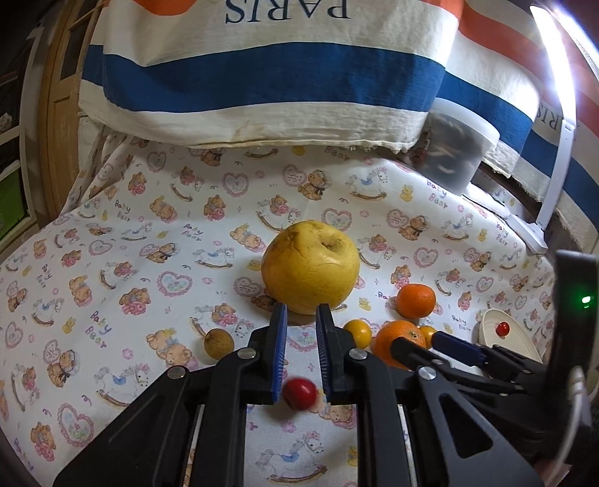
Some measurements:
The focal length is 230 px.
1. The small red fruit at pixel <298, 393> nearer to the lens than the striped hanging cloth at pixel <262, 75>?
yes
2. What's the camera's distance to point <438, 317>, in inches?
10.5 in
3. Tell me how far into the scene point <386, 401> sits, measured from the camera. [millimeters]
55 mm
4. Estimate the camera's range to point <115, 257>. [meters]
0.207 m
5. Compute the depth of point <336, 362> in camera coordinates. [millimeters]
77 mm
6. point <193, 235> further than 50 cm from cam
no
